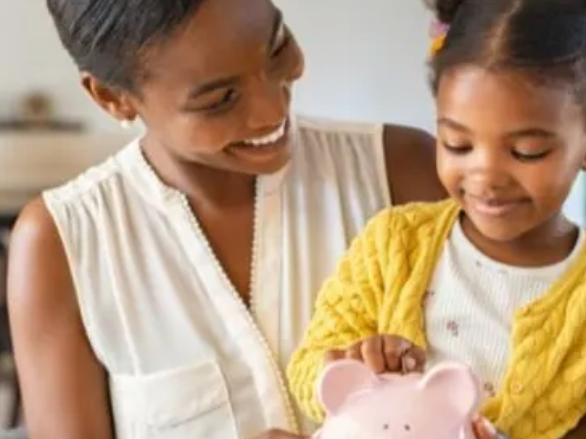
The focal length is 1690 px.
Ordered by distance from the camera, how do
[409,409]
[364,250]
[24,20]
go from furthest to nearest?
[24,20] → [364,250] → [409,409]

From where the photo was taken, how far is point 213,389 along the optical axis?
5.19 feet

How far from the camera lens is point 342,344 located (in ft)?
4.66

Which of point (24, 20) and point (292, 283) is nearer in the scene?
point (292, 283)

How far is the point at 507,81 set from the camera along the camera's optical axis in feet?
4.45

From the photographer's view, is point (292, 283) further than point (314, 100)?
No

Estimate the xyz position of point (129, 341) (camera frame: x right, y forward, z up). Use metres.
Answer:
(-0.16, 1.61, -0.12)

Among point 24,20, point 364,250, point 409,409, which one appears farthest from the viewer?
point 24,20

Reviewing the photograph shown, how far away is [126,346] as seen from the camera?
1609 millimetres

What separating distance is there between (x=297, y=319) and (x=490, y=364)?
0.91ft

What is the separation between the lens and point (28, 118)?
803 centimetres

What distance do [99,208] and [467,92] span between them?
44 centimetres

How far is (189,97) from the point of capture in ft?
4.99

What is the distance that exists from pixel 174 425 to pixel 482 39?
48cm

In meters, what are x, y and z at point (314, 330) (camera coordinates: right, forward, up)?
(0.02, 1.45, -0.10)

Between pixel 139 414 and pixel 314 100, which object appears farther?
pixel 314 100

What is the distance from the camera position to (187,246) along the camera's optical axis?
165 cm

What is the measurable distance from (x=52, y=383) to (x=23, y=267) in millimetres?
119

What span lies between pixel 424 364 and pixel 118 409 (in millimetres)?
396

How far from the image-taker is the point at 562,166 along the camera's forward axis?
4.51 ft

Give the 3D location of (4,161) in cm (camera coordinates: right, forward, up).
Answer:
(-138, 802, 28)

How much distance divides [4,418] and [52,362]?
6091mm

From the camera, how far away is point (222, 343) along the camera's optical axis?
5.30 ft
